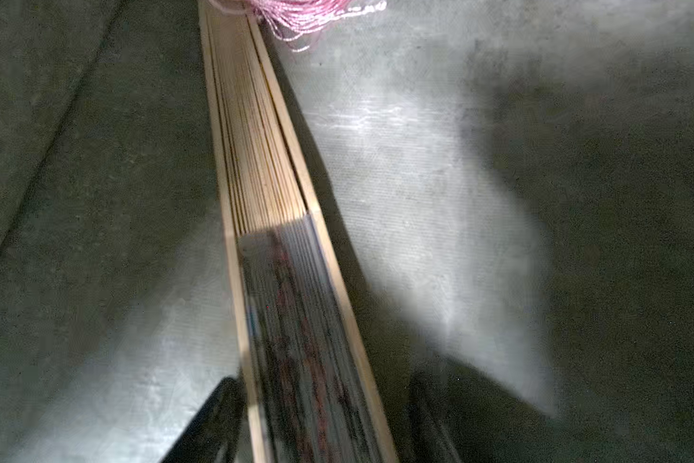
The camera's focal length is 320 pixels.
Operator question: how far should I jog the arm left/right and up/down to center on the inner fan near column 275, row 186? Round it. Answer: 1 cm to the left and 5 cm up
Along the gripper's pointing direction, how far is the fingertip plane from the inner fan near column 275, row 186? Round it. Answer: 3 cm
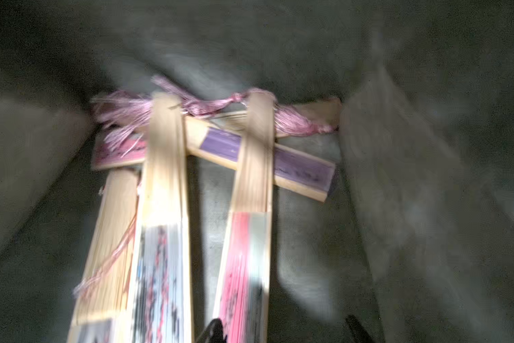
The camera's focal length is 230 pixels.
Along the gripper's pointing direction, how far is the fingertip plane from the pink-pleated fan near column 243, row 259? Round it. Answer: 6 cm
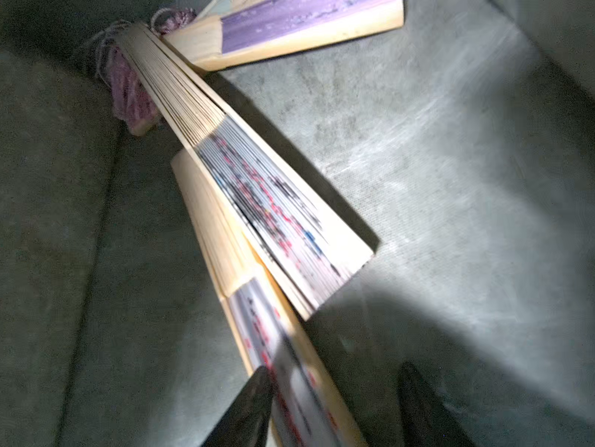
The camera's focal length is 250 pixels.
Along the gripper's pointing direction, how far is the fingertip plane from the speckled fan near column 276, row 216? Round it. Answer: 3 cm
